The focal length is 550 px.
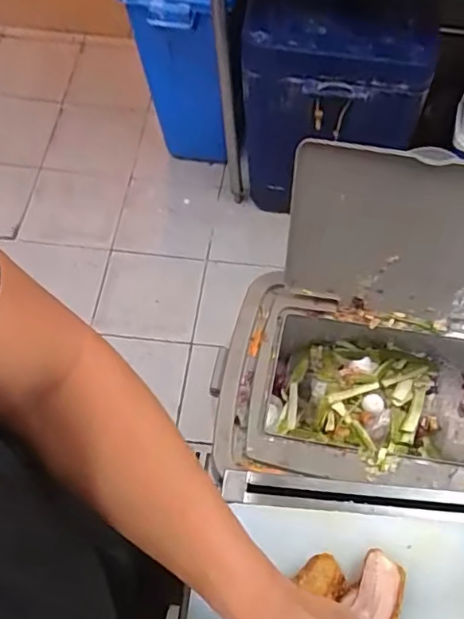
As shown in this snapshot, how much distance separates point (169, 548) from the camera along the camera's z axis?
0.382m

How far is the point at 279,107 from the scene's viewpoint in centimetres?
155.1

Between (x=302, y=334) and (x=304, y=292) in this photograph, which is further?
(x=302, y=334)

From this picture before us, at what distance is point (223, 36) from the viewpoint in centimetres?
157.4

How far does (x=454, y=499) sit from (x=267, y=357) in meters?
0.373

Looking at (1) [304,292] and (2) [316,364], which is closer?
(1) [304,292]

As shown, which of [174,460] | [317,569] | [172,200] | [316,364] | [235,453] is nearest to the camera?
[174,460]

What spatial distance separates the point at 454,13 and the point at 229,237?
102.2 cm

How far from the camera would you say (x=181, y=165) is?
2.077m

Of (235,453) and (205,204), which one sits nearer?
(235,453)

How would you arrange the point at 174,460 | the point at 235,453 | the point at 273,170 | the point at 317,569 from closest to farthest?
the point at 174,460 → the point at 317,569 → the point at 235,453 → the point at 273,170

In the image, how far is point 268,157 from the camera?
1.701 meters

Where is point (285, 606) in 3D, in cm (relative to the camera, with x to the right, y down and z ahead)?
(4.0, 22.7, 38.4)

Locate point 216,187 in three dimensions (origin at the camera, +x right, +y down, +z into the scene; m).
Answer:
(-0.040, -0.387, 1.977)

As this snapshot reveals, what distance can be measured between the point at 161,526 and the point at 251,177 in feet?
5.043

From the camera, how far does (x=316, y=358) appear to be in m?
0.987

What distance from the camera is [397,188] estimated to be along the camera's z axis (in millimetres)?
773

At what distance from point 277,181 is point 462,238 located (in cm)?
103.6

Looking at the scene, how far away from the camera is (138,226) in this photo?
1868 mm

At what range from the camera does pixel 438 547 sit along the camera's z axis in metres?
0.488

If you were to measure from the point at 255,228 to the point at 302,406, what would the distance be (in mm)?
961

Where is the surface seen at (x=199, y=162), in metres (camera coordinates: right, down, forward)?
(-0.095, -0.467, 1.998)

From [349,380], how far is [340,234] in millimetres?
247
